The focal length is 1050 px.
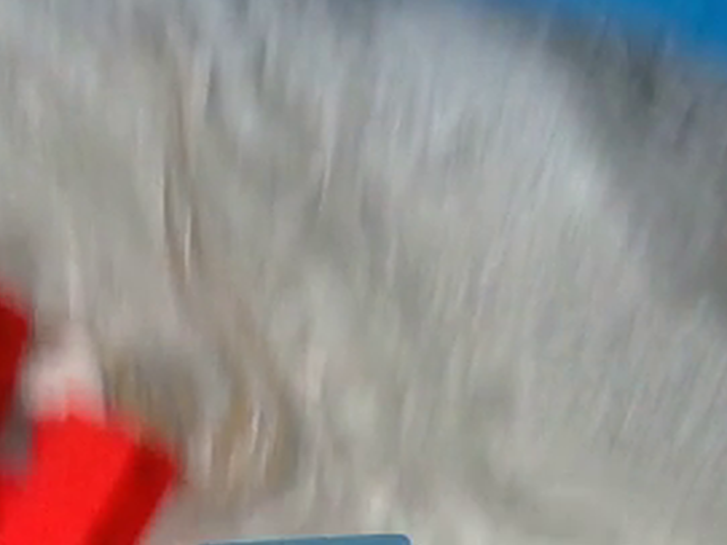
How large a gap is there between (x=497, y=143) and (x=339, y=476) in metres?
0.087

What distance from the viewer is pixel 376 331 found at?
24.1cm

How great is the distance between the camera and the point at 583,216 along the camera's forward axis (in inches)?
9.71

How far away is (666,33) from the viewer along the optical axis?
0.233 m

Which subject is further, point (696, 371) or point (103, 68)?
point (103, 68)

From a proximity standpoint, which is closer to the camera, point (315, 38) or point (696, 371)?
point (696, 371)

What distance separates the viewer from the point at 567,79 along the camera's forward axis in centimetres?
25.8

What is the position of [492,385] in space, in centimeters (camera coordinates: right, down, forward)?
(2.9, 2.6, 23.5)

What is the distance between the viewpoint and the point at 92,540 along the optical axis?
0.659ft

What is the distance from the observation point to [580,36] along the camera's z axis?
0.261 metres

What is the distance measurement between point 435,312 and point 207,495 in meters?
0.066

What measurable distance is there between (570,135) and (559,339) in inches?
1.97

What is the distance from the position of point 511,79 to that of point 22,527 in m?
0.152

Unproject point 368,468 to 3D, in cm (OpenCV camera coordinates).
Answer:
(0.1, 4.4, 23.1)

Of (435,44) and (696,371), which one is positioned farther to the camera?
(435,44)

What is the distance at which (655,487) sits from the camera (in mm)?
225

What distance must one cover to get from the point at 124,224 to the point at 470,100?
0.088m

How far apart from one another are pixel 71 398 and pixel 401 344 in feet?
0.255

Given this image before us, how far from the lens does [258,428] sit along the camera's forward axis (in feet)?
0.774

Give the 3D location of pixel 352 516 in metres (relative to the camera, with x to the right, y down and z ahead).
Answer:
(-0.002, 0.054, 0.228)

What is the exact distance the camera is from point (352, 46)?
0.265 metres
